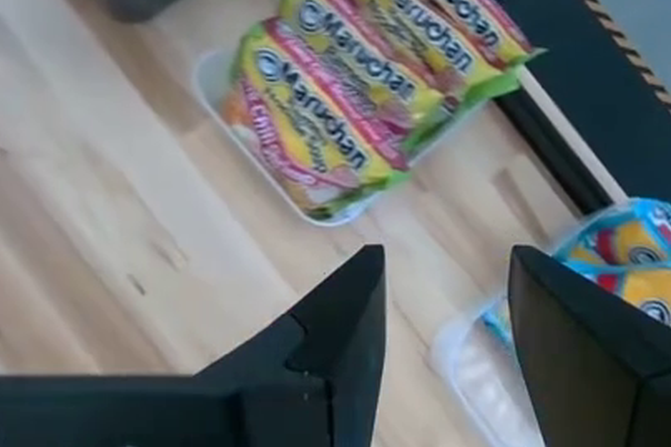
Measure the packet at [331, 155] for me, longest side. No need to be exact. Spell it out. Five inches.
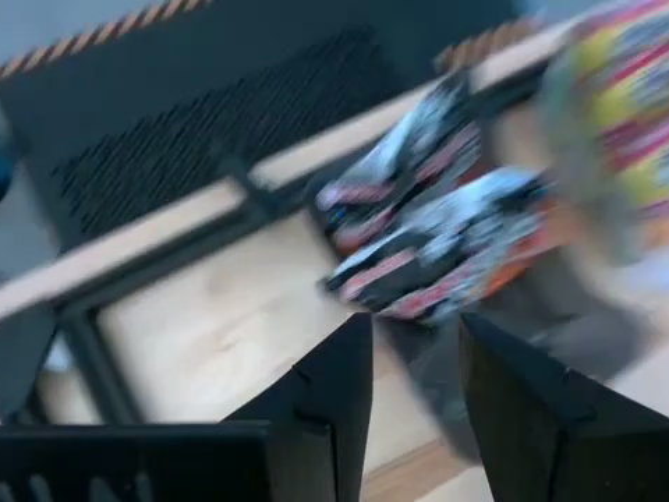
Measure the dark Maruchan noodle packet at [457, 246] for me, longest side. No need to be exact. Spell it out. Five inches.
